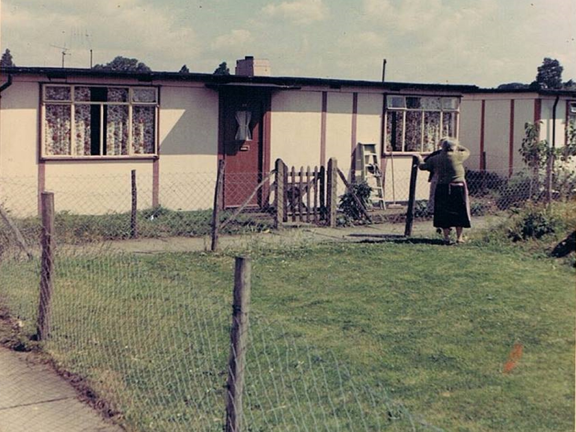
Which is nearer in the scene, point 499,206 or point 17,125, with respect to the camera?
point 17,125

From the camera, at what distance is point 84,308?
323 inches

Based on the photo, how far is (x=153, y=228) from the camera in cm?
1419

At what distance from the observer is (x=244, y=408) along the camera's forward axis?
5.77 m

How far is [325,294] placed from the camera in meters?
9.46

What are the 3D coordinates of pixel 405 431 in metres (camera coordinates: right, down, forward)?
(0.74, 1.36, 5.41)

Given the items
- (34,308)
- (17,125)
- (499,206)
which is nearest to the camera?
(34,308)

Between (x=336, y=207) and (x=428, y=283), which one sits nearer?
(x=428, y=283)

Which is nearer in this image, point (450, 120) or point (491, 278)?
point (491, 278)

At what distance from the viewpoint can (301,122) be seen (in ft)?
60.5

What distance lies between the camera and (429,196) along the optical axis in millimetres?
18516

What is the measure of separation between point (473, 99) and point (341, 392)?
20.0 meters

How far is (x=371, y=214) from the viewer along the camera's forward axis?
16.9 meters

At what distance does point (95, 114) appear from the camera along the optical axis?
16437 mm

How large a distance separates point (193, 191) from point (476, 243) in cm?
648

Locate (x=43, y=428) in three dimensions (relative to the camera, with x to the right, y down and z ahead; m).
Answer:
(-1.56, 1.35, 5.45)

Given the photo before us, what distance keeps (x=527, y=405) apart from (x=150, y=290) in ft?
15.1

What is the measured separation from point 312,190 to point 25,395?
1234 centimetres

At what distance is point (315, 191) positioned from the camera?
1591 cm

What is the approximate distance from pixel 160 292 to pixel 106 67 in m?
23.6

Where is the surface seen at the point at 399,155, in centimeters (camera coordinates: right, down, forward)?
(260, -141, 1991)

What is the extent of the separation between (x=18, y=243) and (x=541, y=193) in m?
10.7

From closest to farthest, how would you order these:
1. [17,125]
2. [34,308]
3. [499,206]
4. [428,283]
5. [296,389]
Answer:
[296,389] < [34,308] < [428,283] < [17,125] < [499,206]
